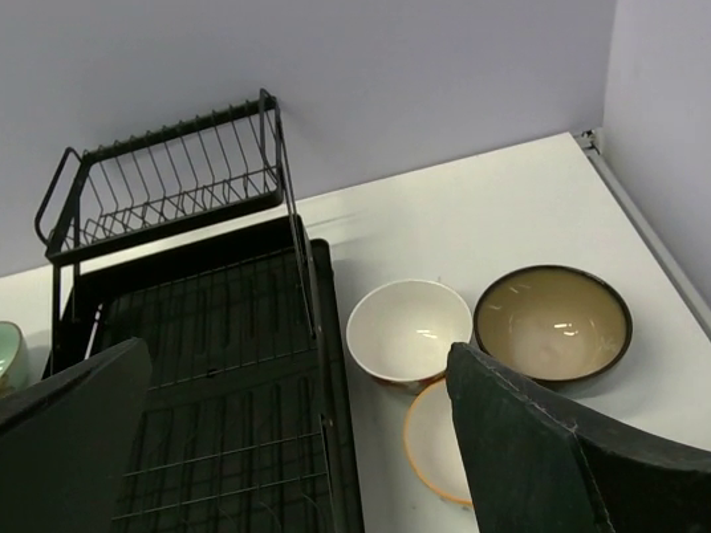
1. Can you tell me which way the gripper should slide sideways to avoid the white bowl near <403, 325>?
Left
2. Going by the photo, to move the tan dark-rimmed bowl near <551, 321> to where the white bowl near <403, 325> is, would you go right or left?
Left
